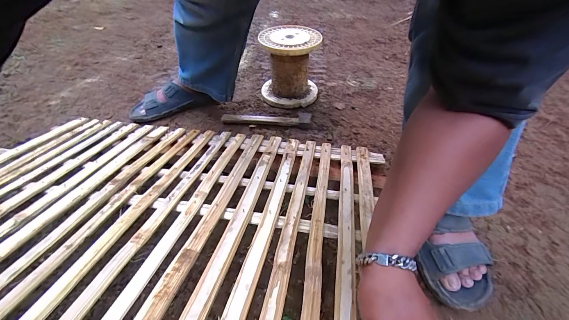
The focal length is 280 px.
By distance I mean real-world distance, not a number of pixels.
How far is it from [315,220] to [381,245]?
0.170 m

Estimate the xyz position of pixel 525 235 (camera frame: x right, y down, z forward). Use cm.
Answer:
(49.0, 15.4, 56.4)

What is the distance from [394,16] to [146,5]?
150.1 centimetres

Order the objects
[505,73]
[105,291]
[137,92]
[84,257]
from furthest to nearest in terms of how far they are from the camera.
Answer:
[137,92] → [84,257] → [105,291] → [505,73]

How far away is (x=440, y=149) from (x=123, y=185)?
539mm

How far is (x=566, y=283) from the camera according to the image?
0.490m

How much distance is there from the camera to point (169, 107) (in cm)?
89.3

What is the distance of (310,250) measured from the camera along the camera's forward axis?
399mm

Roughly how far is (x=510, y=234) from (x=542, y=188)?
0.686 ft

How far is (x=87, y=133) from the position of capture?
2.417 feet

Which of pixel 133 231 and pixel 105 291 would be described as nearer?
pixel 105 291

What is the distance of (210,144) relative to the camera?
2.244ft

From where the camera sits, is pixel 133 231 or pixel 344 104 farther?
pixel 344 104

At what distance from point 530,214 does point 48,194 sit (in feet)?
3.202

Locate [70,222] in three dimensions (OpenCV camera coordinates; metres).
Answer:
(-0.345, 0.100, 0.447)

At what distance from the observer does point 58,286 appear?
0.353m

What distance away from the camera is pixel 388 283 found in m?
0.277

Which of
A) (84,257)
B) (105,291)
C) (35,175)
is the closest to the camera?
(105,291)

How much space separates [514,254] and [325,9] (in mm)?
1761

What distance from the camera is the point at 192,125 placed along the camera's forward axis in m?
0.869

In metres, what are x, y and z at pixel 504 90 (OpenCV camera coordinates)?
(0.191, -0.061, 0.241)

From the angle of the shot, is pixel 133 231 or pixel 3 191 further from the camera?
pixel 3 191

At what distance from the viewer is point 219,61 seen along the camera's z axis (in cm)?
74.6
